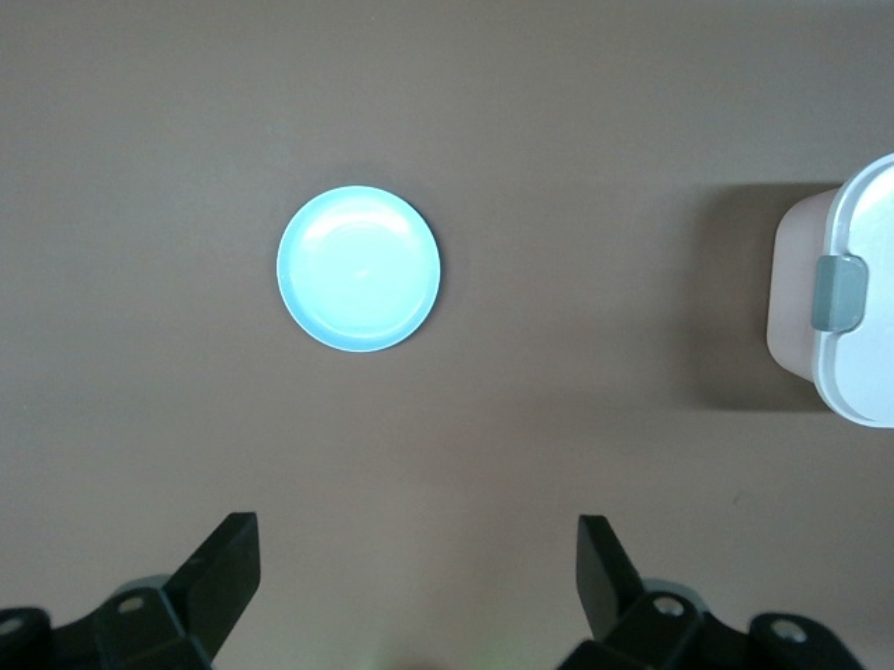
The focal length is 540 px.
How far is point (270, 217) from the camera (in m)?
0.618
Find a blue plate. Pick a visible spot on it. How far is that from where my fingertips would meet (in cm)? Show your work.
Where the fingertips would meet: pixel (417, 545), depth ≈ 16.4 cm
Blue plate: pixel (358, 264), depth ≈ 61.8 cm
Forward = object depth − fingertip depth = 61.8 − 16.4 = 45.4 cm
Right of the fingertips ≈ -9.6 cm
Down from the fingertips ≈ -15.0 cm
Distance = √(forward² + right² + down²) = √(45.4² + (-9.6)² + (-15.0)²) = 48.8 cm
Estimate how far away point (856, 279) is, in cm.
45.2
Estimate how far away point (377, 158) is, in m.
0.603
